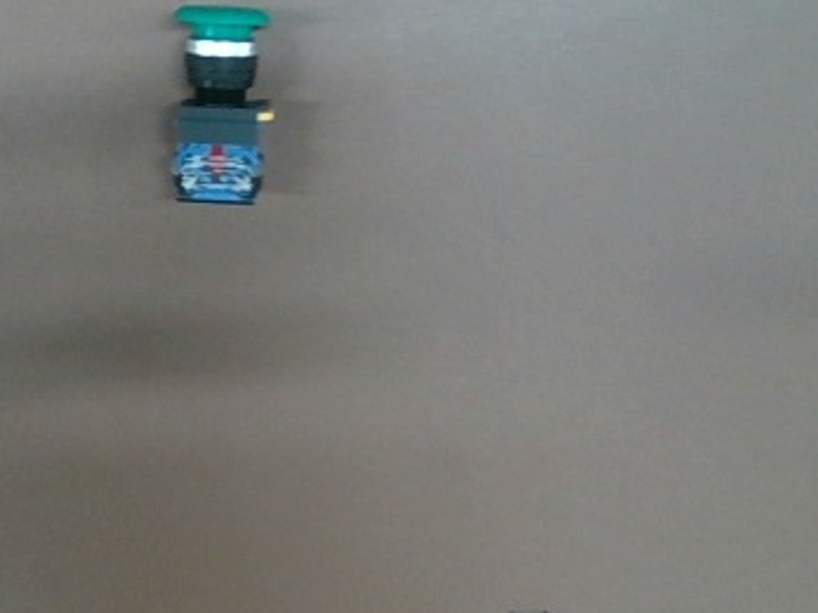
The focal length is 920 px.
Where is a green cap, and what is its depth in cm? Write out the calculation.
Position in the image: (218, 24)
Endpoints: (177, 20), (261, 26)
Apparent span = sqrt((261 - 177)**2 + (26 - 20)**2) = 84 px
True span ~ 3.3 cm
Distance = focal length * true span / apparent span = 920 * 3.3 / 84 = 36.1 cm
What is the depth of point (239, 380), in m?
0.424
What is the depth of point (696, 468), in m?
0.426
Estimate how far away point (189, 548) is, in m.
0.451
